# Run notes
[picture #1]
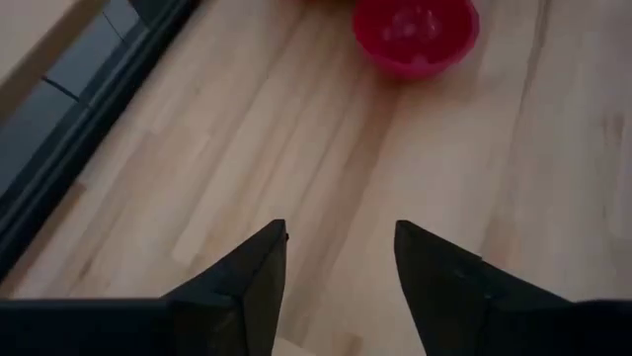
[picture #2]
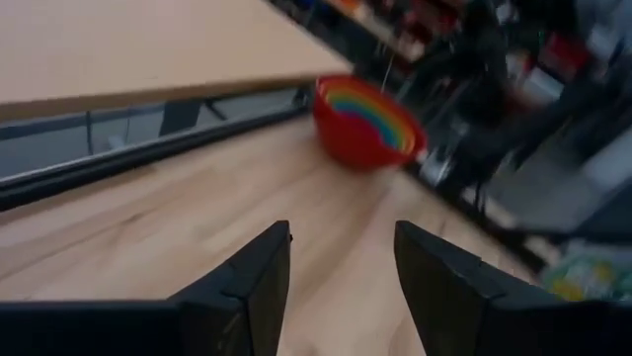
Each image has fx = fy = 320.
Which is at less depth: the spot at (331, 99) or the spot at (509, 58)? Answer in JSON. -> {"estimate": "spot at (509, 58)"}
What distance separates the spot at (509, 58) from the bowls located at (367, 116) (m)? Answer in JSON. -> {"estimate_m": 0.293}
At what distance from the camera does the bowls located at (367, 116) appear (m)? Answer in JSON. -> {"estimate_m": 0.711}
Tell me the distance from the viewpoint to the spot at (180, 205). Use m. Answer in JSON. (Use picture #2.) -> {"estimate_m": 0.401}
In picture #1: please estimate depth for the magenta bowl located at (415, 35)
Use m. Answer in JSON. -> {"estimate_m": 0.330}
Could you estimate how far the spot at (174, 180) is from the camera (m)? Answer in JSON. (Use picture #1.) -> {"estimate_m": 0.312}
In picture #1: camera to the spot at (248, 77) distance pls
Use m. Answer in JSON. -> {"estimate_m": 0.349}
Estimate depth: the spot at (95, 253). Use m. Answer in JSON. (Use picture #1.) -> {"estimate_m": 0.292}
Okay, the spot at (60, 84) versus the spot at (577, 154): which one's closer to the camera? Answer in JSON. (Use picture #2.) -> {"estimate": "spot at (60, 84)"}
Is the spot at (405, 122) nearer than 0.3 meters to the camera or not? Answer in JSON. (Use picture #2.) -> {"estimate": false}
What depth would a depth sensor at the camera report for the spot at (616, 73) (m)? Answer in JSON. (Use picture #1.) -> {"estimate_m": 0.320}
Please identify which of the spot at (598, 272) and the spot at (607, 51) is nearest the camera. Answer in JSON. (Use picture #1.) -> {"estimate": "spot at (598, 272)"}
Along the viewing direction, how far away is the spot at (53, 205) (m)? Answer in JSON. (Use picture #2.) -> {"estimate_m": 0.326}
